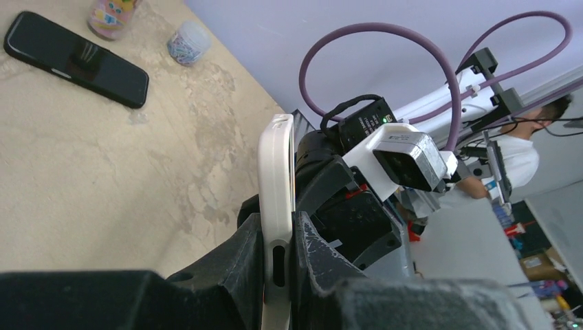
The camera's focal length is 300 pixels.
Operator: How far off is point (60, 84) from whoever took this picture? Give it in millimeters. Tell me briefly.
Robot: From the viewpoint of this photo, point (60, 84) is 349 millimeters away.
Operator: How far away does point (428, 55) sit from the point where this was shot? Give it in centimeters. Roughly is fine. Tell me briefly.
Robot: The distance from the camera to point (428, 55) is 65 centimeters.
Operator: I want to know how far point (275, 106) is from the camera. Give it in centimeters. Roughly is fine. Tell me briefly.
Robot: Seen from the camera, point (275, 106) lies at a depth of 74 centimeters.
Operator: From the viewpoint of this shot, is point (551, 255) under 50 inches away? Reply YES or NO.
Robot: NO
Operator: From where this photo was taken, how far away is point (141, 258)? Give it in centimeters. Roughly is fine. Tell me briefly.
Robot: The distance between the lens and point (141, 258) is 33 centimeters.
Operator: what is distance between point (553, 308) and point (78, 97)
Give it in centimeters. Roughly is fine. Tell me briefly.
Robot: Point (553, 308) and point (78, 97) sit about 289 centimeters from each other.
